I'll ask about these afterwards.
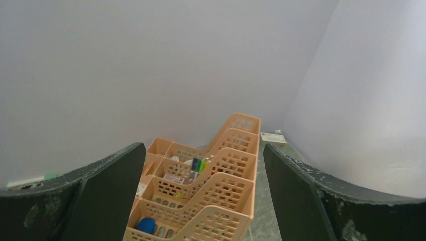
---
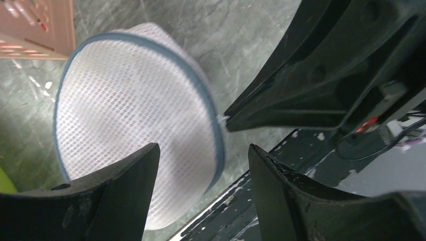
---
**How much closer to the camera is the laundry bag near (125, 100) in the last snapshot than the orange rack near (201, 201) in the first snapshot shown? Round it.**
35 centimetres

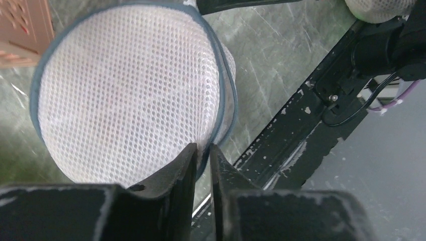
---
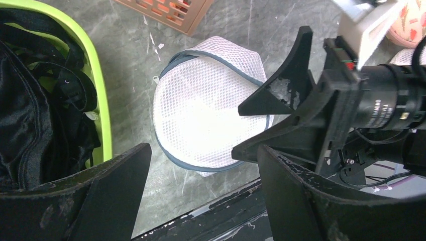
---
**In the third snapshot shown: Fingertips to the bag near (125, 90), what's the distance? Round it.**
7 centimetres

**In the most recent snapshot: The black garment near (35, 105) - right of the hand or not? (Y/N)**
N

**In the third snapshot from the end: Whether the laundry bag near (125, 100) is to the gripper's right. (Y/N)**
N

